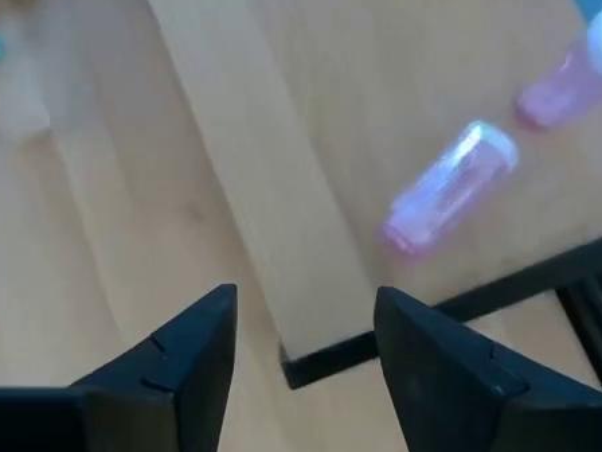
> Camera distance of point (104, 443), in centimeters?
3.7
> From the camera, how far is the shelf at (399, 108), in centimeters?
21.9
> Hey, which is nearer the camera, point (597, 271) or point (145, 26)?
point (597, 271)
> What's the camera depth reading for point (341, 330), in centimeters?
20.2
> Which has the larger distance to the camera, point (336, 84) or point (151, 234)?
point (151, 234)
> How far back from the lens is point (418, 84), in centimeters?
22.1
> For the log: distance between the shelf at (399, 108) and point (336, 84), in centimeters?
3.3
> Distance between point (341, 330) and point (145, 26) please
(in centimeters)
33.0
